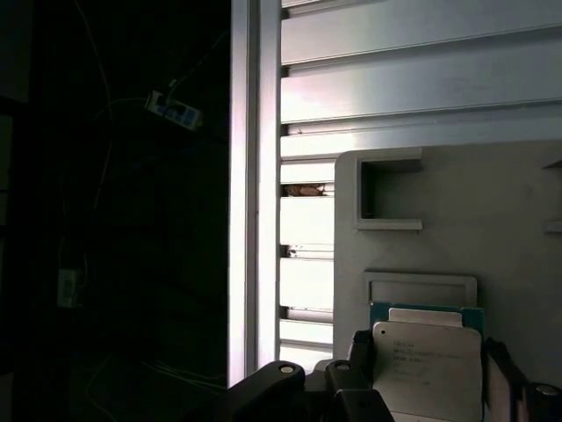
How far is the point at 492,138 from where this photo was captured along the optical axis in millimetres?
170

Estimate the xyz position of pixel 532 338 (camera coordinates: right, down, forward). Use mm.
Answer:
(116, 55, 158)

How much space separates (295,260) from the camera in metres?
0.223

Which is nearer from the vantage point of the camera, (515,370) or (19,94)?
(515,370)

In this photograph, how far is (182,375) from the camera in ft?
4.363

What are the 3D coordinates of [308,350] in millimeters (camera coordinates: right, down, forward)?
(18, 81, 211)

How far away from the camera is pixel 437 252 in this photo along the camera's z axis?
18.0cm

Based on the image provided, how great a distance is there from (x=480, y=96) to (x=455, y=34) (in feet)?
0.119

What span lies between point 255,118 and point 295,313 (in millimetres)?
131

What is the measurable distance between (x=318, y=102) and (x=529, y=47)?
110 mm

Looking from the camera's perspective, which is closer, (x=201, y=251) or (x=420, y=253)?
(x=420, y=253)

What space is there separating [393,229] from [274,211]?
7.9 centimetres

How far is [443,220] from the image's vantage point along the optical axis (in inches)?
7.04

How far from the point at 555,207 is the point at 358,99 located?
0.375ft

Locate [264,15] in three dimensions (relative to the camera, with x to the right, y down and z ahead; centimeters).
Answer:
(-1.0, -13.8, 23.6)

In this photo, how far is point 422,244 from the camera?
183 millimetres

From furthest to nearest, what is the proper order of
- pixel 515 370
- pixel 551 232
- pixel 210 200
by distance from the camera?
pixel 210 200 > pixel 551 232 > pixel 515 370

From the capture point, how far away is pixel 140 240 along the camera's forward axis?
1499 millimetres

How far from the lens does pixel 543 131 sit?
159mm

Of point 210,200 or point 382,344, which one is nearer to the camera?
point 382,344

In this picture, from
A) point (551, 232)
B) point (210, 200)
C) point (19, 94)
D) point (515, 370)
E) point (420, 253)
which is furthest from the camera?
point (19, 94)

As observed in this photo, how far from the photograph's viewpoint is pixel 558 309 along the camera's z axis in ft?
0.502

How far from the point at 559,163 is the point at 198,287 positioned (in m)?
1.267
